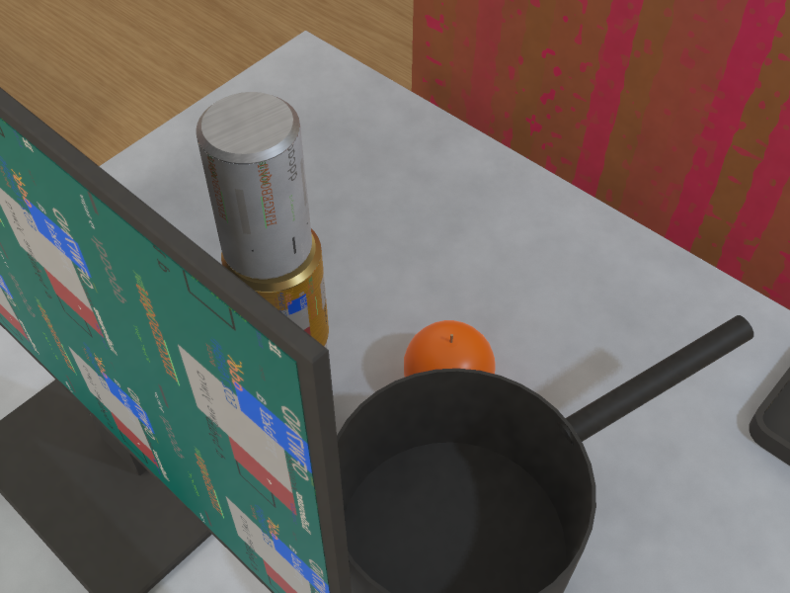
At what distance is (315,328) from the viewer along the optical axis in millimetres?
734

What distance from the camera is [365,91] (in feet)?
3.716

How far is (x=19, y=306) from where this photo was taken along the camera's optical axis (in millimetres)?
671

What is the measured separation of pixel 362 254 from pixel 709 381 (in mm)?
363

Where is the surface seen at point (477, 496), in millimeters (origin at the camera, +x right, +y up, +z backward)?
(71, -171, -806)

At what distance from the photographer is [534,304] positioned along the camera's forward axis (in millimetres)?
937

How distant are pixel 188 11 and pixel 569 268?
67.93 inches

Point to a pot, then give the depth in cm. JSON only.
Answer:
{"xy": [484, 476], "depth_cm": 81.7}

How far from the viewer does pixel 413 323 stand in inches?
36.32

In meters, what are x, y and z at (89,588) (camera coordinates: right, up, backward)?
(-0.244, -0.233, -0.751)

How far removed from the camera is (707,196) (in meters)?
1.223

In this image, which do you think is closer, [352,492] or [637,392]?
[637,392]

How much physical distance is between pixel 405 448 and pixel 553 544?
150mm

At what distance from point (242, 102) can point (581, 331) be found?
0.447 metres

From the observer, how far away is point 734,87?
3.589 feet

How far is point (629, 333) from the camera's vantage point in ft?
3.005

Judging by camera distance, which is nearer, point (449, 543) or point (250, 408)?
point (250, 408)

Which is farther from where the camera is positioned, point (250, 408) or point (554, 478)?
point (554, 478)
